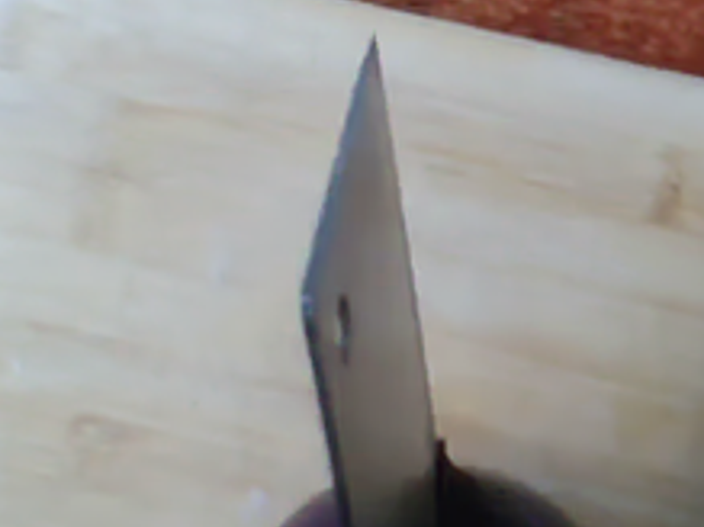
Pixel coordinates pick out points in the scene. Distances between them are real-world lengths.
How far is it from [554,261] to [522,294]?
0.01 metres

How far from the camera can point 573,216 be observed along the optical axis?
0.36 metres

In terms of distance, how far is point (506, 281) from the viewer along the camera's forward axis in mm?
360

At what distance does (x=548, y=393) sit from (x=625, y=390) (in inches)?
0.75

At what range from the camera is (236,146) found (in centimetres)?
37.2

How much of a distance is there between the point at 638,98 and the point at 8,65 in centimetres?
16.1

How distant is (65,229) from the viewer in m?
0.38

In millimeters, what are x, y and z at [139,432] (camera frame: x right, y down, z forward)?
(-54, 43, 370)

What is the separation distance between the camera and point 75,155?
378mm

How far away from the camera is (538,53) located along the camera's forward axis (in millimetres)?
364

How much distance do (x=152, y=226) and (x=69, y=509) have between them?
0.07 meters

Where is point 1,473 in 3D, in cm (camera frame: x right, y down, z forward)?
(-8.9, 5.4, 37.4)

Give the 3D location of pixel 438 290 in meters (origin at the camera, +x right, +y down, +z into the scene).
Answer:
(0.022, 0.007, 0.362)

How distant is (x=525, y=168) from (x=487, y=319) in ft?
0.13

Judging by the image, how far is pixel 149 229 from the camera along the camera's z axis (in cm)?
37.4

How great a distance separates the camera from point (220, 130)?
0.37 m

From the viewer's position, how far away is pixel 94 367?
37.3 centimetres
